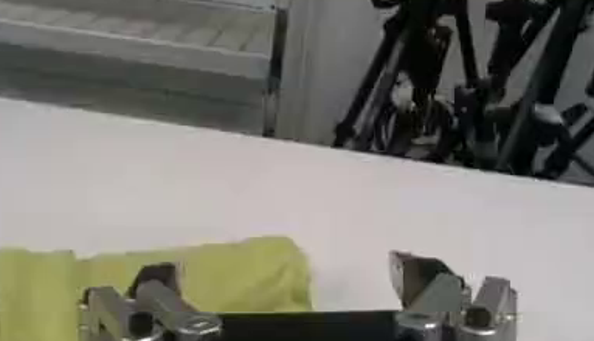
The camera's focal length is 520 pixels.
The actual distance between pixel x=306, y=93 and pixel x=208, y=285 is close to 109.3 centimetres.
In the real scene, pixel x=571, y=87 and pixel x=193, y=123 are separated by 84.4 centimetres, point to point.
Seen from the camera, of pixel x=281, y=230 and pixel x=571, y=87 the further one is pixel x=571, y=87.
